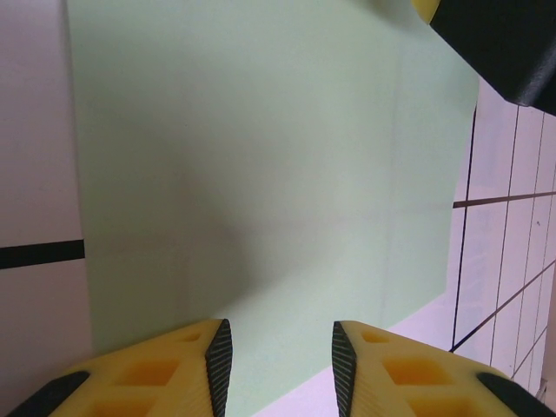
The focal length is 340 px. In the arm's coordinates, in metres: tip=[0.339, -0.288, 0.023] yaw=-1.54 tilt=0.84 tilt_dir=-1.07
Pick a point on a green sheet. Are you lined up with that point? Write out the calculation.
Green sheet: pixel (271, 145)
Where the gripper would land if lowered vertically: (248, 319)
Error right in the picture ~ 0.009 m
Error up in the picture ~ 0.052 m
Picture right, in the arm's axes = (cos(yaw), sin(yaw)) = (cos(-1.54), sin(-1.54)) = (0.031, -1.000)
Picture up, in the arm's axes = (-sin(yaw), cos(yaw)) = (1.000, 0.031)
Move = error right * picture right + error up * picture up = 0.009 * (0.031, -1.000) + 0.052 * (1.000, 0.031) = (0.052, -0.007) m
Target = tip + move = (0.339, -0.288) + (0.052, -0.007) = (0.391, -0.295) m
Distance to move = sqrt(0.052**2 + (-0.007)**2) = 0.052 m
Lined up (within 0.02 m)? 0.052 >= 0.02, so no
